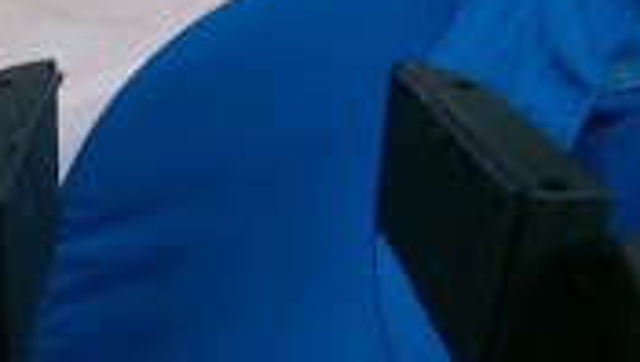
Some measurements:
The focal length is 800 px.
From where this photo was taken, how far away is pixel <115, 224>, in centimetres?
11.9 centimetres
How far is pixel <170, 338> from where the picture was taken, in centimetres?
12.9 centimetres
Tell me the distance from the camera to pixel <170, 287>. Answer in centimetres.
12.8 centimetres
Assess if pixel <360, 111> is at a larger distance from the camera than pixel <118, 118>.
yep
Along the viewing direction, how far away is pixel <484, 71>, in centimetres?
16.2 centimetres
